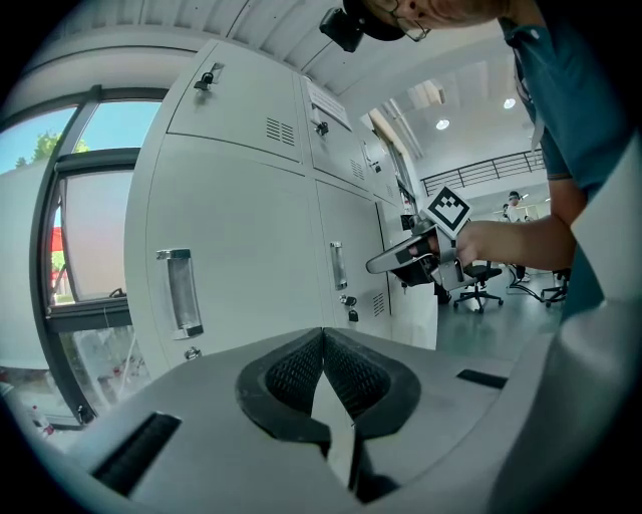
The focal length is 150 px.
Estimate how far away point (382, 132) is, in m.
3.523
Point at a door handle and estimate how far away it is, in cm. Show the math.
Pixel: (335, 247)
Opposite edges: (335, 241), (342, 289)
Size in pixels = √((342 − 335)² + (289 − 241)²) = 49 px
Real size ≈ 11.3 cm
Depth = focal length × real size ÷ size in pixels = 150 × 11.3 ÷ 49 = 34.6 cm
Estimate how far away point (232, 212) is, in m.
0.201
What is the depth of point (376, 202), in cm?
54.2
